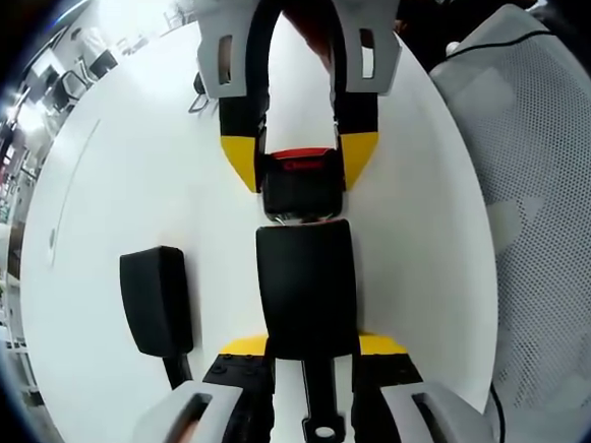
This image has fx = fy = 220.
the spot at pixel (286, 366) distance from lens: 0.114 m
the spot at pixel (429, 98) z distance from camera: 0.168 m
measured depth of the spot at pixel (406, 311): 0.117 m
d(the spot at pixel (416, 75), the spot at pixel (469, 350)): 0.283 m
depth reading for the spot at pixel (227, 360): 0.071 m
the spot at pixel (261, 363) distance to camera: 0.070 m
